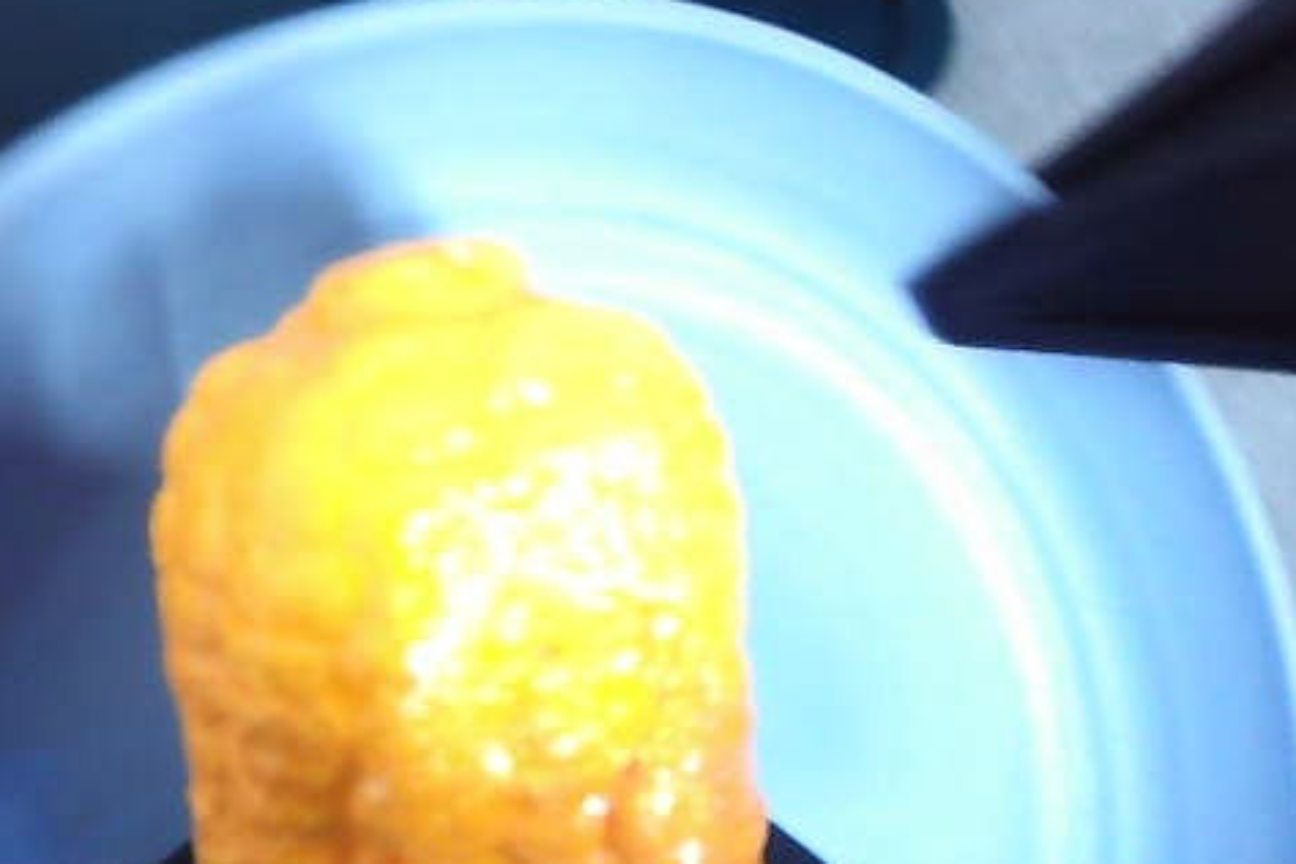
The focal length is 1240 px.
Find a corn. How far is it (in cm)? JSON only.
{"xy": [460, 725], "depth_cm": 8.2}
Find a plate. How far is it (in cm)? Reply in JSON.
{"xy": [1021, 643], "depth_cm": 19.4}
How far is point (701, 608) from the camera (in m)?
0.089
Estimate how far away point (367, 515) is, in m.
0.080
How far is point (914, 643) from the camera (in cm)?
19.5
